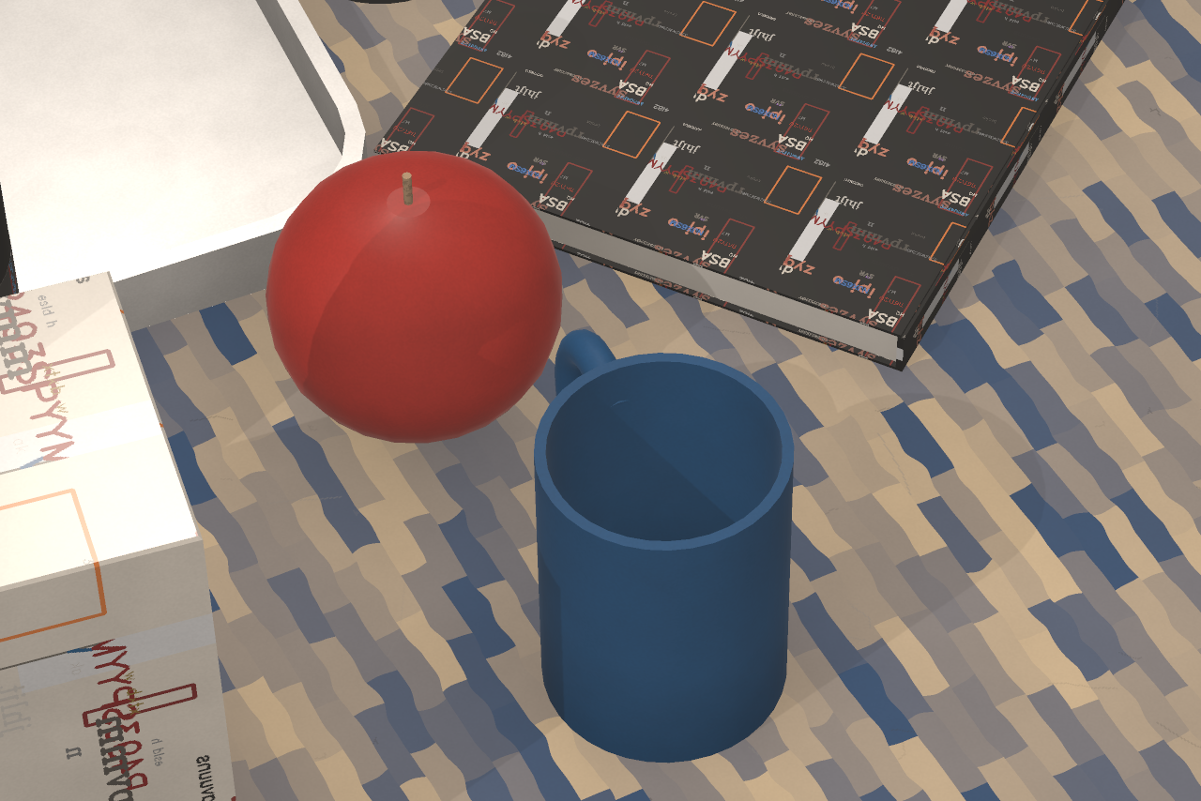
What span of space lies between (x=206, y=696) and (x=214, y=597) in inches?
6.01

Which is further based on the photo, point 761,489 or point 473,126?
point 473,126

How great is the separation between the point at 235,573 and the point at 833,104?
9.29 inches

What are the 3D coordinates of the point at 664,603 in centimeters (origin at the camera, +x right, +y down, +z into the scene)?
(1.6, 5.1, 108.7)

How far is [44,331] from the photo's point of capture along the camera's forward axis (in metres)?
1.024

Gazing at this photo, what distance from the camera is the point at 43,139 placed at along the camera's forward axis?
1288 mm

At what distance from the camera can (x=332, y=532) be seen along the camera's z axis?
119.1cm

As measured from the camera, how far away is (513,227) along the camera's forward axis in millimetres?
1175

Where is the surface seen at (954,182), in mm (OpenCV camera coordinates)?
(103, -63, 1255)

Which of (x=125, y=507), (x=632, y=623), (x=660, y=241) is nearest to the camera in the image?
(x=125, y=507)

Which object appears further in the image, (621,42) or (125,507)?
(621,42)

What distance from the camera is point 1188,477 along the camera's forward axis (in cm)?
120.0

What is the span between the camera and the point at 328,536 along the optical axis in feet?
3.903

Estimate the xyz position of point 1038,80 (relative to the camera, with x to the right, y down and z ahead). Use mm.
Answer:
(130, -95, 1283)

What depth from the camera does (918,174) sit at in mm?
1258

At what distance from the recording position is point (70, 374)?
1.015 metres

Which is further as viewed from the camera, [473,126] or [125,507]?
[473,126]

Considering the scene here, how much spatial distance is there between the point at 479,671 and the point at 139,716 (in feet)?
0.513

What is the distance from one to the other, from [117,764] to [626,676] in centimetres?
14.6

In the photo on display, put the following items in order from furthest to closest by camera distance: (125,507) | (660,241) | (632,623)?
(660,241) > (632,623) > (125,507)

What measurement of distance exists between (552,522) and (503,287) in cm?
10.0

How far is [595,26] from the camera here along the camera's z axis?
4.265ft

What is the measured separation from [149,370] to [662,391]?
18.2cm
